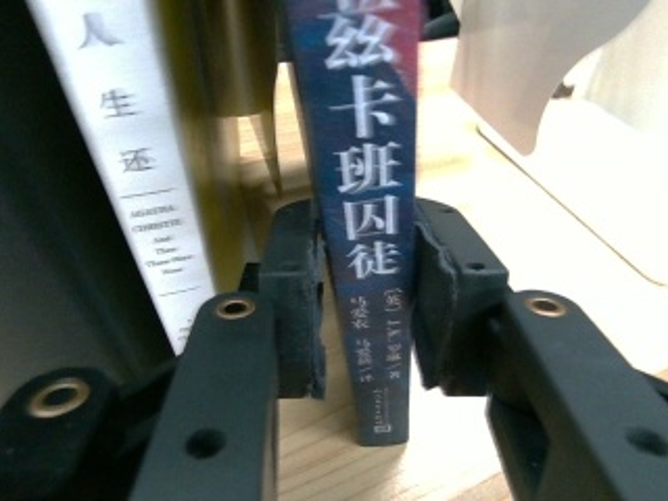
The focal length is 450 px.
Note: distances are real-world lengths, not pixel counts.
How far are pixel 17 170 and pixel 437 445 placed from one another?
0.436 feet

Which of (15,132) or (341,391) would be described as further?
(341,391)

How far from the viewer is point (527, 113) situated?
0.204m

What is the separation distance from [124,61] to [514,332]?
0.231ft

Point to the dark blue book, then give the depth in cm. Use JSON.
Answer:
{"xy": [364, 197], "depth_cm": 7.7}

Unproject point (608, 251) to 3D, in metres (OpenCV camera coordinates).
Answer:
(0.122, 0.000, 0.201)

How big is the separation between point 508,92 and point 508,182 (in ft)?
0.151

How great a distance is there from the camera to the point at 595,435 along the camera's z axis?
0.050 m

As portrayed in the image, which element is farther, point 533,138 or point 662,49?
point 662,49

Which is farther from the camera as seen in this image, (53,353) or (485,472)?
(485,472)

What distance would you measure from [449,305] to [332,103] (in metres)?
0.040

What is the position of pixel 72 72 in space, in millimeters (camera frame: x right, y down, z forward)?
(-36, -25, 62)

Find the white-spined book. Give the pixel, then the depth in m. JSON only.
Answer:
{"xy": [136, 157], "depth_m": 0.075}

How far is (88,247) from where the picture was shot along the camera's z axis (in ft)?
0.275

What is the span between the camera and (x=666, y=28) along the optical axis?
234 millimetres

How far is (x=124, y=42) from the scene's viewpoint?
0.201 feet

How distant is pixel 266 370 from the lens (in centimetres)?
6.1

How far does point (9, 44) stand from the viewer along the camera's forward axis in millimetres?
61

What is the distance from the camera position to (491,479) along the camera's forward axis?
0.447 ft
